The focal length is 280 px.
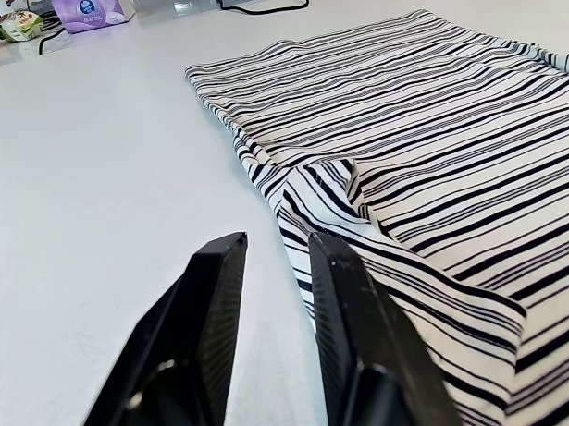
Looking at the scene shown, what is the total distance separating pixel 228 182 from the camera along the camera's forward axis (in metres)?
0.198

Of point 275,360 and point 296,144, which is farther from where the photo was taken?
point 296,144

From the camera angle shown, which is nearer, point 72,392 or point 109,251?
point 72,392

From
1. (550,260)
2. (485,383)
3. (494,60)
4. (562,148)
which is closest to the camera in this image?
(485,383)

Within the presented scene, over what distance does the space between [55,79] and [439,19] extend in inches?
20.24

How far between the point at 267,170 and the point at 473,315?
0.428ft

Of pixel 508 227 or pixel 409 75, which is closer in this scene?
pixel 508 227

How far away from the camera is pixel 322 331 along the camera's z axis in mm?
73

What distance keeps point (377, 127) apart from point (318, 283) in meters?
0.173

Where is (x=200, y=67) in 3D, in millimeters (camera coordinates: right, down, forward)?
(-98, -170, 339)

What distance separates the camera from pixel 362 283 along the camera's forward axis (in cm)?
6.5

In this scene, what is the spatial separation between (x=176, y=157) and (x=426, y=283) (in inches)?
7.72

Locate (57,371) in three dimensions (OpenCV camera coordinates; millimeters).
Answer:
(-101, 70, 121)

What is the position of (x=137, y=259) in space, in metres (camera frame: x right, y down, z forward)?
(-0.085, 0.027, 0.161)

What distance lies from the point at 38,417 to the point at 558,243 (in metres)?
0.245

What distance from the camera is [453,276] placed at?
0.127 metres

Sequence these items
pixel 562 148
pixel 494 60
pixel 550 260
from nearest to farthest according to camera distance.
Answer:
pixel 550 260
pixel 562 148
pixel 494 60

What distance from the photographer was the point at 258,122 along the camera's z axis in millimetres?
242

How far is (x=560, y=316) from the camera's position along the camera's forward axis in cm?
11.0

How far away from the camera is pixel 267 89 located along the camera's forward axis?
284 millimetres

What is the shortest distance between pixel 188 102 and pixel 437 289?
0.277 meters

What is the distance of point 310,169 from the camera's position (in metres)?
0.164

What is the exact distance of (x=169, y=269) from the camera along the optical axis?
0.153 meters
